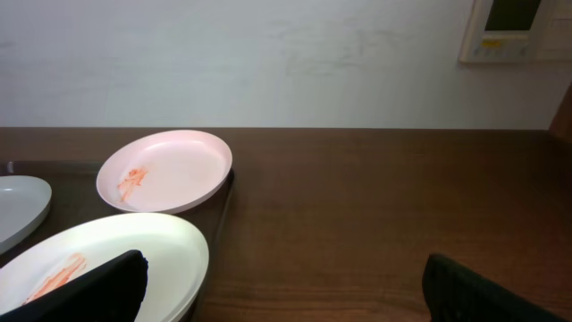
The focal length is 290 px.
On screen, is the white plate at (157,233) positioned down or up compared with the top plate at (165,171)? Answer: Down.
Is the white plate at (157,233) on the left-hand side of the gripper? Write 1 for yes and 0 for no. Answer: 1
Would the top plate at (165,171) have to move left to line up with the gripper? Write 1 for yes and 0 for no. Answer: 0
